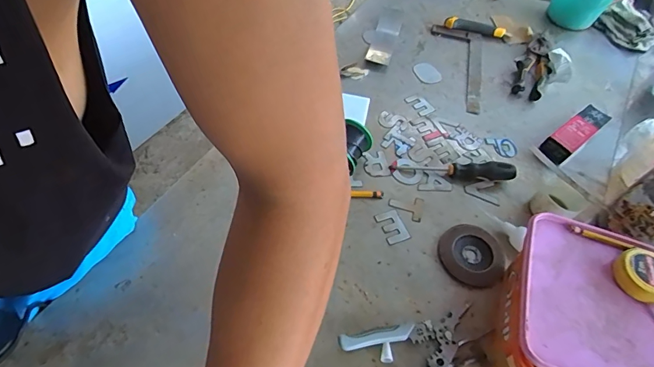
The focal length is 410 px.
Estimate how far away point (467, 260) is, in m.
0.59
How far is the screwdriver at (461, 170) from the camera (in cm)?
67.4
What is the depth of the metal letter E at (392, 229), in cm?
62.3
